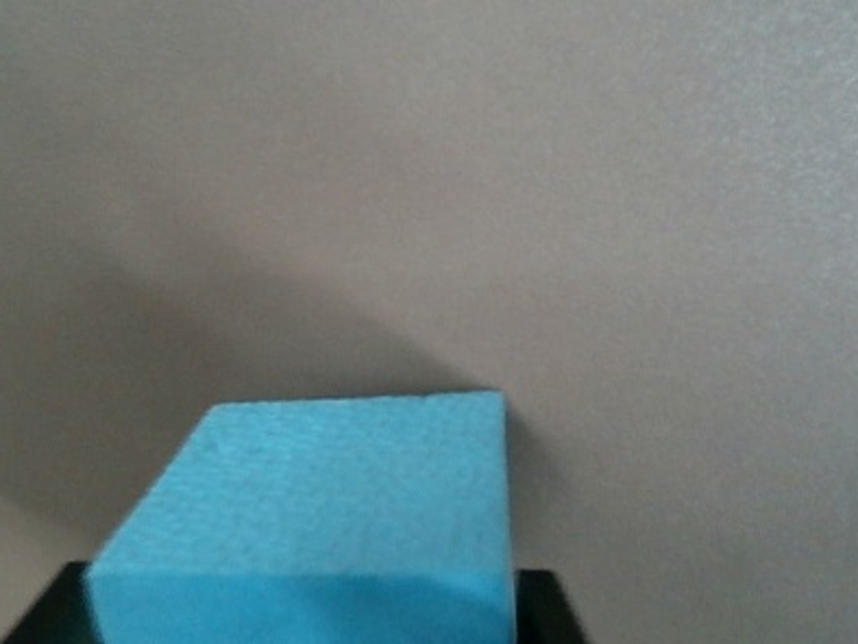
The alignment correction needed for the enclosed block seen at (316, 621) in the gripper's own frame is 0.2 inches to the right and 0.9 inches up.
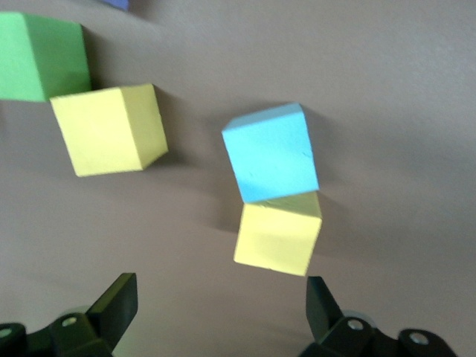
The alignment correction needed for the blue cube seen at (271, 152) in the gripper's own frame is 1.3 inches to the right and 3.1 inches up.
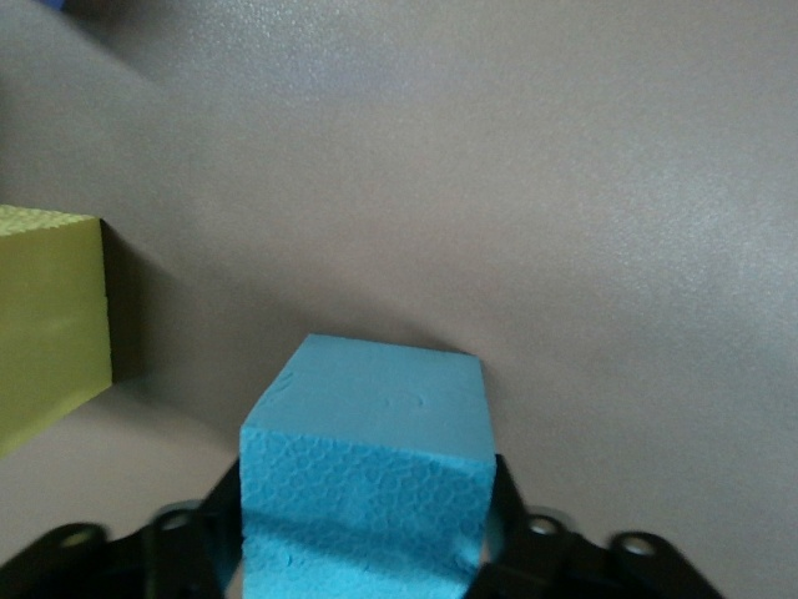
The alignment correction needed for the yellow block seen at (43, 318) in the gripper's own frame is 3.8 inches to the left and 2.3 inches up.
